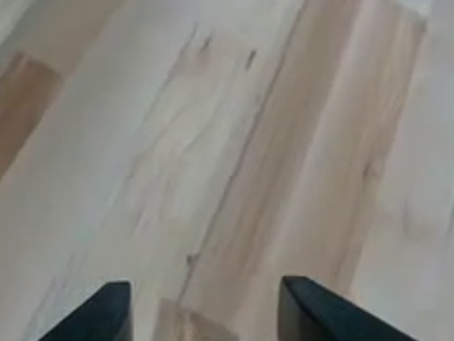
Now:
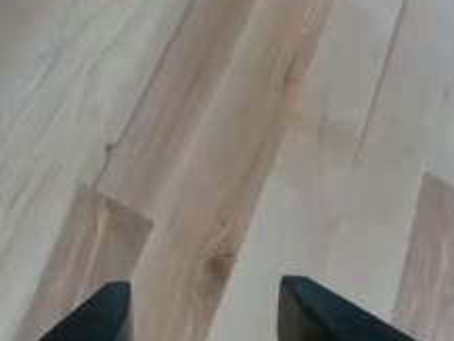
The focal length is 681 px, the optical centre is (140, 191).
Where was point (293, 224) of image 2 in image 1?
hidden
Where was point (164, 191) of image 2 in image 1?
[247, 302]
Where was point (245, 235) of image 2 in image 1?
out of view
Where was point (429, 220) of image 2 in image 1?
out of view
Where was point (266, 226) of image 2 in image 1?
hidden
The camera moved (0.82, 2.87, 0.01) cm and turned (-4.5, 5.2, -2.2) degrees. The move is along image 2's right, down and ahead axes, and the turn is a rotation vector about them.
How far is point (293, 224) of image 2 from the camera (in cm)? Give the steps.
Same point in image 1: hidden, so can't triangulate
Estimated depth ≈ 34.9 cm
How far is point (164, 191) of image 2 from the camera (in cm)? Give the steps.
Same point in image 1: (247, 302)
Lens distortion: small
With the camera's turn undone = (247, 302) rotated by (4.5, -5.2, 2.2) degrees = (180, 250)
Parallax in y = 250 − 191 = 59 px
Pixels from centre = 250 − 191 = 59 px
Depth = (focal length × move down − pixels from centre × move ahead) ÷ parallax = (681 × 2.87 − 59 × 0.01) ÷ 59 = (1954.47 − 0.59) ÷ 59 = 1953.88 ÷ 59 = 33.1 cm
